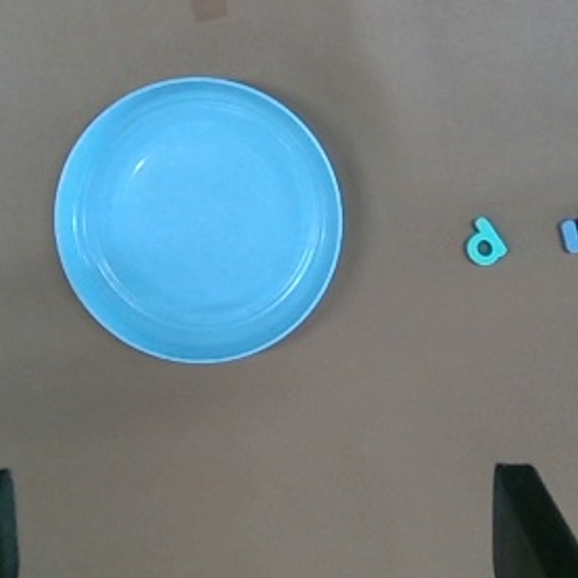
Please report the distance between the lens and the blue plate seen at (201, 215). Approximately 22.5 in.
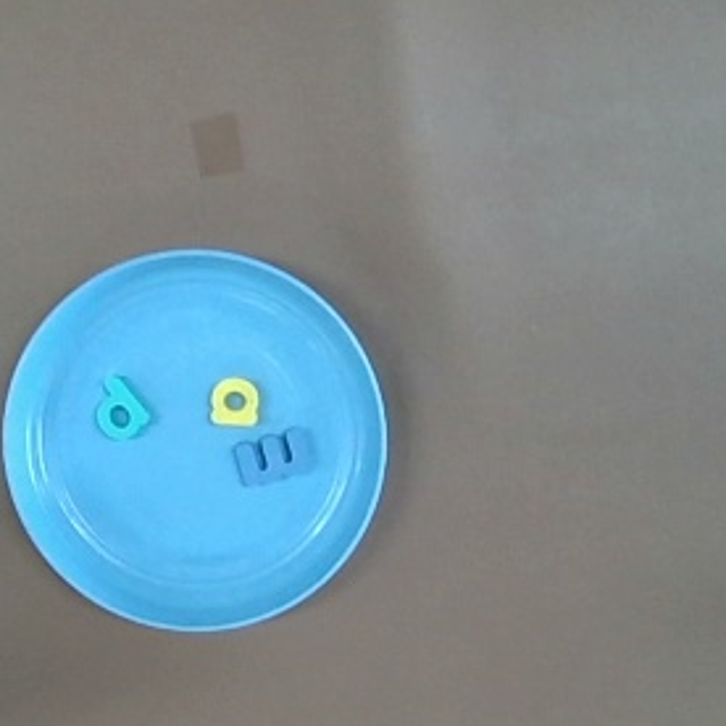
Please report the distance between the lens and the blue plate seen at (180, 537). Approximately 21.7 in.
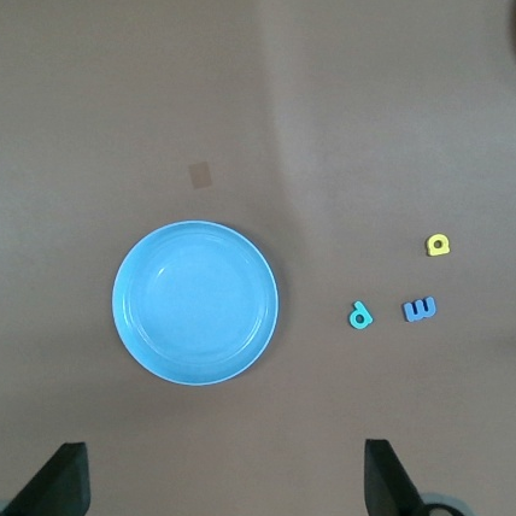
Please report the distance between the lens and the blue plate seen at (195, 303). Approximately 22.6 in.
